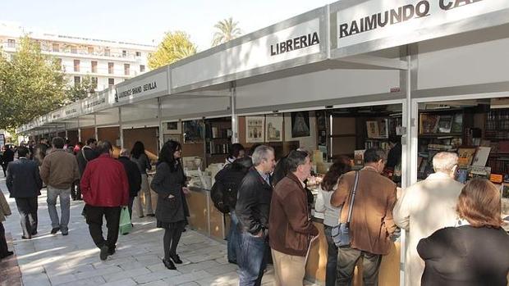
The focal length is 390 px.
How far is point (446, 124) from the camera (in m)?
5.238
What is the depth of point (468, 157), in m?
4.461
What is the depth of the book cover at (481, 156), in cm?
436.7
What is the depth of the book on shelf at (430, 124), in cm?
520.3
